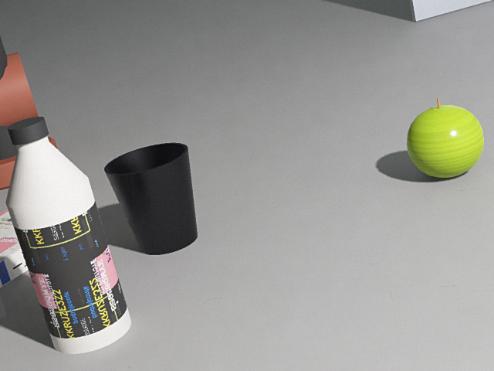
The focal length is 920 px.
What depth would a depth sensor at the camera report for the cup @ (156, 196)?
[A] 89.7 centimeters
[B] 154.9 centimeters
[A]
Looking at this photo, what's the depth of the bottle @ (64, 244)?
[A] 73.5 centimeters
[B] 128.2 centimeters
[A]
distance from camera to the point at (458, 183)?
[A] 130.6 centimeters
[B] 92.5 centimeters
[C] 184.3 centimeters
[B]
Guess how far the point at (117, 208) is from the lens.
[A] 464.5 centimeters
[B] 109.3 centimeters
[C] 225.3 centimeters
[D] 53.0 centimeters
[B]
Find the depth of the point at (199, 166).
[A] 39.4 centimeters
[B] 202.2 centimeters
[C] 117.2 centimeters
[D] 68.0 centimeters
[C]
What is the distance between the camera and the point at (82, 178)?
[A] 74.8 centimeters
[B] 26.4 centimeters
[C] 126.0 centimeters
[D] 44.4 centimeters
[A]
